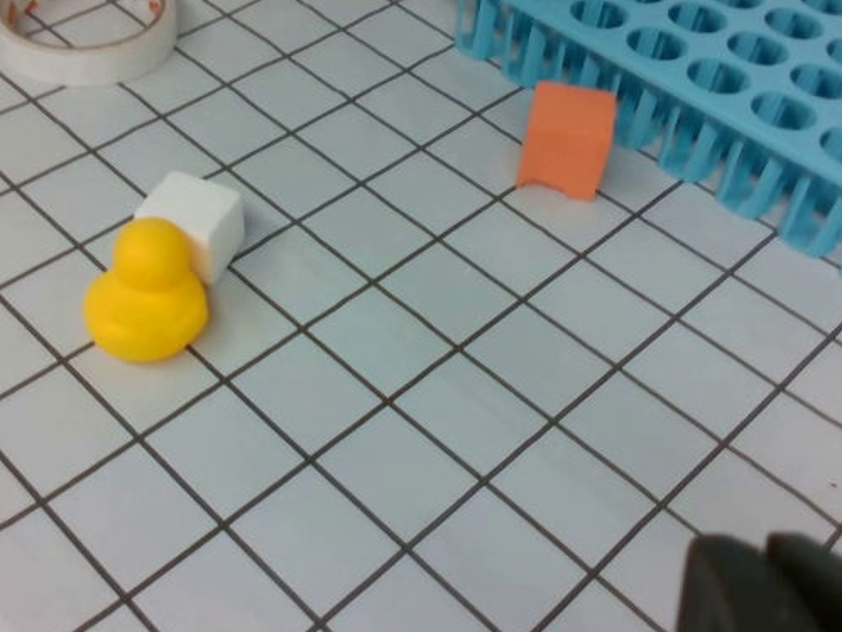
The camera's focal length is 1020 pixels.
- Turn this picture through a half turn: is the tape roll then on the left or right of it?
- Right
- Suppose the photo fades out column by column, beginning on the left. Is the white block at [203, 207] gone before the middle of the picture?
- Yes
